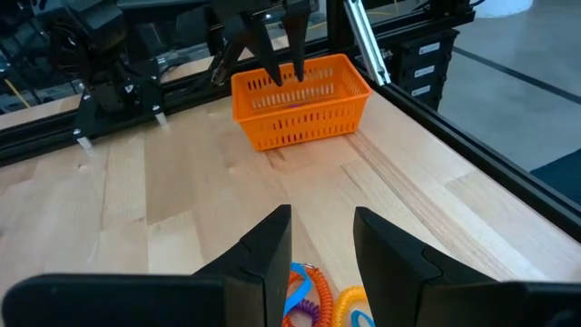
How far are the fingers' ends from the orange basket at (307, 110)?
roughly 212 millimeters
